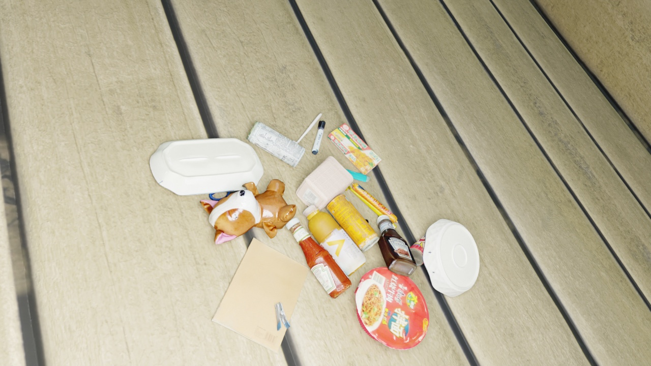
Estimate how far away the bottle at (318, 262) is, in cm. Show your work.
Opposite edges: (288, 221), (343, 292)
Real size ≈ 20.8 cm
Size in pixels = √((343 − 288)² + (292 − 221)²) = 90 px
Focal length ≈ 470 px
Distance = focal length × real size ÷ size in pixels = 470 × 20.8 ÷ 90 = 108.6 cm
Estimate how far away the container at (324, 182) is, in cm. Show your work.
Opposite edges: (304, 204), (343, 167)
Real size ≈ 13.8 cm
Size in pixels = √((343 − 304)² + (204 − 167)²) = 54 px
Distance = focal length × real size ÷ size in pixels = 470 × 13.8 ÷ 54 = 120.1 cm
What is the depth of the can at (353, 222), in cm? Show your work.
Opposite edges: (333, 198), (372, 245)
Real size ≈ 15.2 cm
Size in pixels = √((372 − 333)² + (245 − 198)²) = 61 px
Distance = focal length × real size ÷ size in pixels = 470 × 15.2 ÷ 61 = 117.1 cm
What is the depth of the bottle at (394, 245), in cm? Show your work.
Opposite edges: (381, 215), (406, 276)
Real size ≈ 16.5 cm
Size in pixels = √((406 − 381)² + (276 − 215)²) = 66 px
Distance = focal length × real size ÷ size in pixels = 470 × 16.5 ÷ 66 = 117.5 cm
